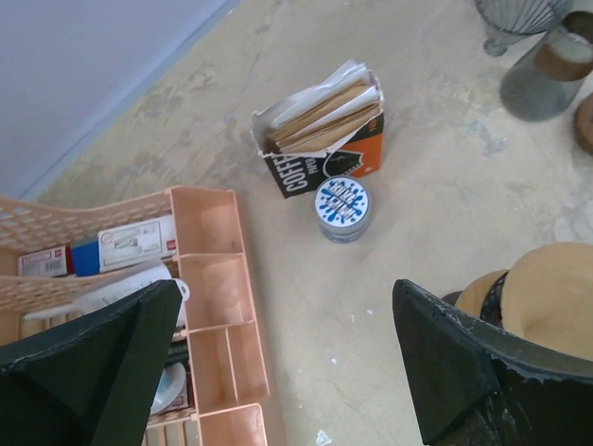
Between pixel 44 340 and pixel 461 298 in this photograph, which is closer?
pixel 44 340

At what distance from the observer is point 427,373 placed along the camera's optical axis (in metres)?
0.107

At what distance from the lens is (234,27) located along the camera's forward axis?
1.927 ft

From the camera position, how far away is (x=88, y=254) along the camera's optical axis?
479mm

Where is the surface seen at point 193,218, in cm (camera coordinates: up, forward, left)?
(0.6, 46.9, 13.1)

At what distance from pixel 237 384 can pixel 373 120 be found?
0.308 meters

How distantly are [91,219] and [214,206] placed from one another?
0.489ft

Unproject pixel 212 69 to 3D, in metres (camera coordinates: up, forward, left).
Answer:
(0.237, 0.571, 0.130)

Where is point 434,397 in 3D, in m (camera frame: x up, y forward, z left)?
(-0.048, 0.101, -0.038)

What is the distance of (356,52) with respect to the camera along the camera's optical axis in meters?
0.544

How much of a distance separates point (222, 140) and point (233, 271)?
7.81 inches

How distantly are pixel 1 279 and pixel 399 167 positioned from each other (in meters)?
0.455

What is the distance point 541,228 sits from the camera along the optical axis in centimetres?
44.1

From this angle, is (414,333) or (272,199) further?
(272,199)

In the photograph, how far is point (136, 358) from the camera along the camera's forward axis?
0.110m

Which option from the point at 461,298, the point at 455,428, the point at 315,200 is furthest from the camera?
the point at 315,200

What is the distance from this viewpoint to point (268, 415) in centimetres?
36.6

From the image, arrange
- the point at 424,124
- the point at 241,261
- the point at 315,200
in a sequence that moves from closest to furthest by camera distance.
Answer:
the point at 315,200 < the point at 241,261 < the point at 424,124

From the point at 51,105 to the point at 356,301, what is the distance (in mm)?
496

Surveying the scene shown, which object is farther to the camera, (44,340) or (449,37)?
(449,37)

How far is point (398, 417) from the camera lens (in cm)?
40.8

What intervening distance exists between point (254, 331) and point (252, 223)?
142 mm

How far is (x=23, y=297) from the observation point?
0.421 metres
